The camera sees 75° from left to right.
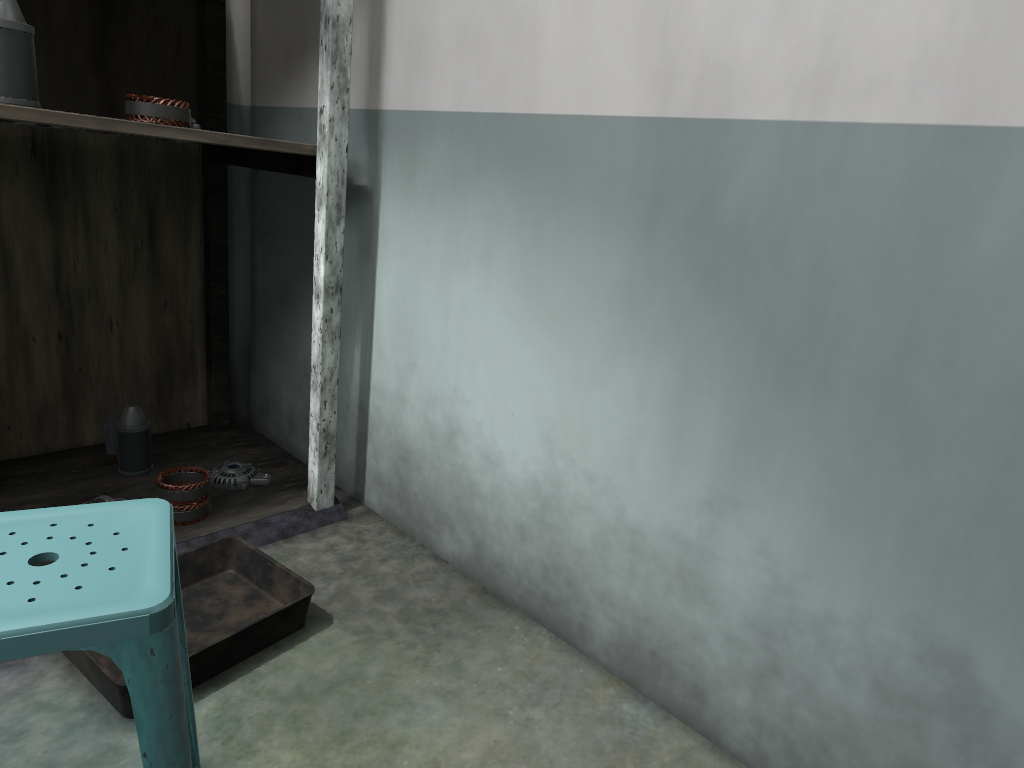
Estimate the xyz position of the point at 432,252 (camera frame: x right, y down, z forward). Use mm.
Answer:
(-184, -305, 1558)

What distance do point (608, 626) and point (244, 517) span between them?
0.95m

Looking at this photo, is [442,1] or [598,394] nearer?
[598,394]

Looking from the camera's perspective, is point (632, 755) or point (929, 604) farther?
point (632, 755)

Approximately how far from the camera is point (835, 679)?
1037 millimetres

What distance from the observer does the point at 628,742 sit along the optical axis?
3.899ft

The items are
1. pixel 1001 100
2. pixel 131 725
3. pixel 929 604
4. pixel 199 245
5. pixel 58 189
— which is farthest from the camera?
pixel 199 245

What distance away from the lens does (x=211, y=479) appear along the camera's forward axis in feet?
5.99

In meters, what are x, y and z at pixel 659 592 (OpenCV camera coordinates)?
(0.273, 0.386, 1.244)

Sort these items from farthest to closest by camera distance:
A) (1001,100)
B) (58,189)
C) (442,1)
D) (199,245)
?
(199,245)
(58,189)
(442,1)
(1001,100)

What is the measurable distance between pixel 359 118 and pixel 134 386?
106.7cm

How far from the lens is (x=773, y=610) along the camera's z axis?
1.09m

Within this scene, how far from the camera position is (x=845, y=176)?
3.057 feet

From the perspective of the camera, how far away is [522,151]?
1329 mm

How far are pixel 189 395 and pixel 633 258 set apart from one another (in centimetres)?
159.9

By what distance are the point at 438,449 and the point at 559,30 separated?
37.18 inches

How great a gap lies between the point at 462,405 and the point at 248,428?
1122 mm

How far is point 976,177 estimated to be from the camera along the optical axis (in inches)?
32.67

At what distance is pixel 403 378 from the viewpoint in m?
1.70

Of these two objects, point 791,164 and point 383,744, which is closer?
point 791,164

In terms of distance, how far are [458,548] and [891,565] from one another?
967 millimetres

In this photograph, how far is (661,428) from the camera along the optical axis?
3.914 feet

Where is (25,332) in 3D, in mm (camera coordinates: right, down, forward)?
(-1294, -137, 1787)
